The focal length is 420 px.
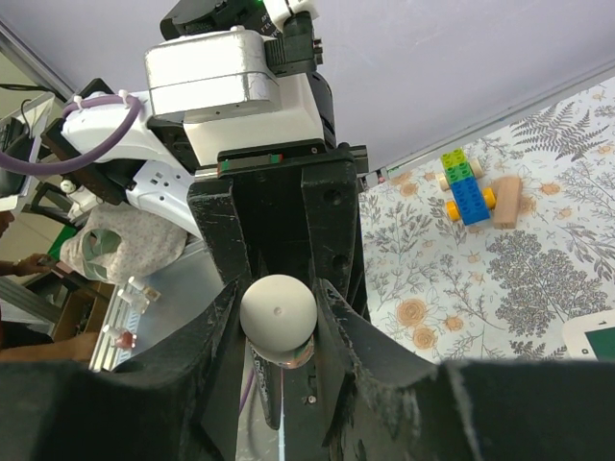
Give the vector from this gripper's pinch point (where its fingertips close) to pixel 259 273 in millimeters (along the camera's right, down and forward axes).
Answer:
(-14, 2, 61)

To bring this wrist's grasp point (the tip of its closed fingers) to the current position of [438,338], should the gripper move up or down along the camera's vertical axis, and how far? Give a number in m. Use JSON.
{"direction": "down", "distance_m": 0.109}

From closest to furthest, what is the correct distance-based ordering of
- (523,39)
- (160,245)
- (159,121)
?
1. (159,121)
2. (523,39)
3. (160,245)

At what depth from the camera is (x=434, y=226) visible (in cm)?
61.0

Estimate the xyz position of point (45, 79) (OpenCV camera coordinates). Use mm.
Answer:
(-410, -237, 623)

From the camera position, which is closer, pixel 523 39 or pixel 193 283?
pixel 523 39

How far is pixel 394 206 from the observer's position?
0.673 meters

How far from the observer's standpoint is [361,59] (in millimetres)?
665

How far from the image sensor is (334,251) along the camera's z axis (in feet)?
0.613

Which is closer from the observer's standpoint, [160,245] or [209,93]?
[209,93]

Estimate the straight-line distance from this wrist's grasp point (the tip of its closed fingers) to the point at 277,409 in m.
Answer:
0.088

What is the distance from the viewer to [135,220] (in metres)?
0.840

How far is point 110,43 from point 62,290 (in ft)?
7.155

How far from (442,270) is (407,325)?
8.8 centimetres

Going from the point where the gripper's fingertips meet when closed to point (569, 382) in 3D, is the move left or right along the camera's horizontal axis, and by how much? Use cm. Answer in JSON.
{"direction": "right", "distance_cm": 3.1}

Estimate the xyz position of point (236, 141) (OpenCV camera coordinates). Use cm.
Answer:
(-3.2, -4.0, 18.6)

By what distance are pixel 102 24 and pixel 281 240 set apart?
563mm

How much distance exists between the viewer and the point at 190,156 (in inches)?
11.86

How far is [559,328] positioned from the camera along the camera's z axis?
446mm

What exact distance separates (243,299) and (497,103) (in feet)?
2.437

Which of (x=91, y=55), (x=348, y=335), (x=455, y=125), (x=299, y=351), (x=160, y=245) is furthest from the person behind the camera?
(x=160, y=245)

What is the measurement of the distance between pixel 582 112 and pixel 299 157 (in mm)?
589

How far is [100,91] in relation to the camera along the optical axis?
0.446 m

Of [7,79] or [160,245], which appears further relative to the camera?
[160,245]

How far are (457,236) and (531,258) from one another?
9.7 cm

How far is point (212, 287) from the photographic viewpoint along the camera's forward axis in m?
0.773

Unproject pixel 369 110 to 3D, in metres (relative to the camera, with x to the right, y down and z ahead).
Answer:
(0.106, -0.208, 0.732)
